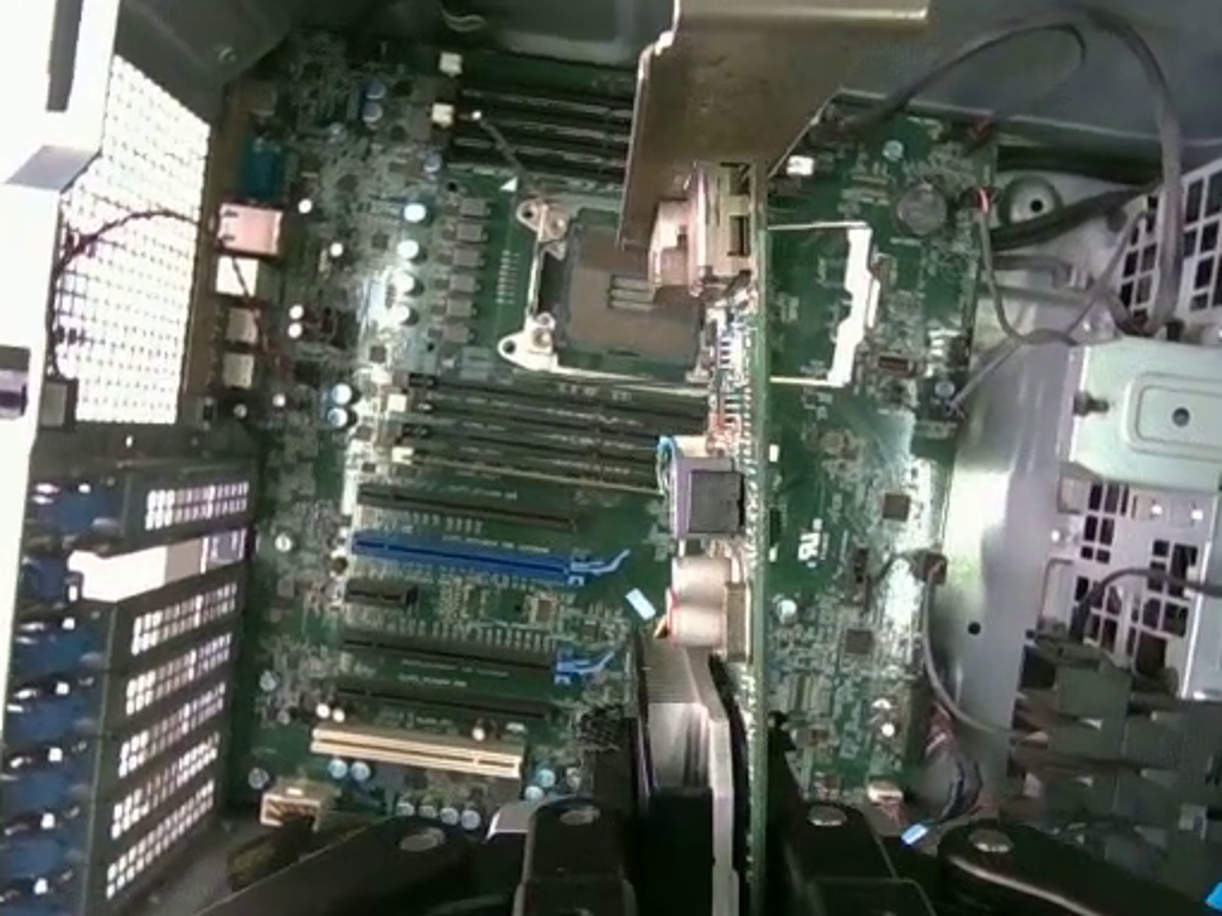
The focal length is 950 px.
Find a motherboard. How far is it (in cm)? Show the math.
Position in the image: (551, 455)
Edges: (239, 420), (940, 501)
Apparent size = sqrt((940 - 239)**2 + (501 - 420)**2) = 706 px
Real size ~ 29.2 cm
Depth = focal length * real size / apparent size = 950 * 29.2 / 706 = 39.3 cm
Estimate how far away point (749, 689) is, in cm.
12.7
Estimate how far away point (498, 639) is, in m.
0.392
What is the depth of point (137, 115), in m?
0.295
